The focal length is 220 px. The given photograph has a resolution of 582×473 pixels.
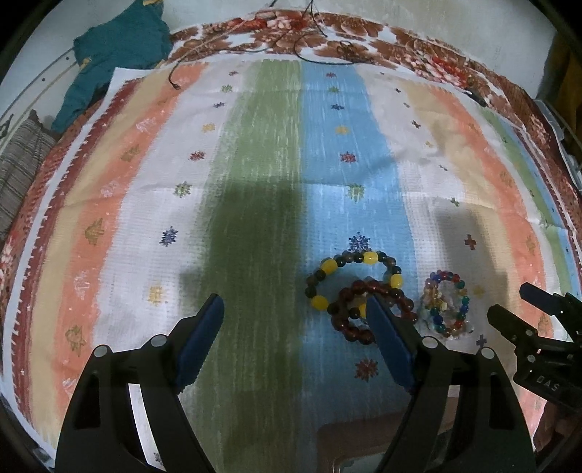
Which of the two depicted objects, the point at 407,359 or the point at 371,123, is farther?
the point at 371,123

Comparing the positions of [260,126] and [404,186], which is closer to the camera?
[404,186]

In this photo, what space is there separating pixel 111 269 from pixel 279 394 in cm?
21.0

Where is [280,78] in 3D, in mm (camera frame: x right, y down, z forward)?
(-26, -302, 337)

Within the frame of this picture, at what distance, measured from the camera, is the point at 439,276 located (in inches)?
7.54

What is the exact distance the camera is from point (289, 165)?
0.800 feet

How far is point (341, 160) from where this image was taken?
0.822ft

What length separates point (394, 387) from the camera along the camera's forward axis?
0.152m

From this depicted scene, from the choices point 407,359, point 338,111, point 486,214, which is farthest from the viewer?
point 338,111

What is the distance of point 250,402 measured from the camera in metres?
0.140

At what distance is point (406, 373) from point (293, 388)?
0.382 feet

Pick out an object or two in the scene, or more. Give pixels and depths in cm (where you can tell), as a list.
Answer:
- checked pillow (18, 167)
- brown floral bedsheet (382, 40)
- striped mat (261, 152): 25.1 cm

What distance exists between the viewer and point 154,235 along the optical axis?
0.198 metres

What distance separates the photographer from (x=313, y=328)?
172 millimetres

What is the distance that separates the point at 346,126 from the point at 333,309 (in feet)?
0.799

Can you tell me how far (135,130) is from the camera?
0.911ft

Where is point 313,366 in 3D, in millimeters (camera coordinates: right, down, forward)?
(15, 101, 159)

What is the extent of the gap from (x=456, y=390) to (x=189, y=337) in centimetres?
24.2
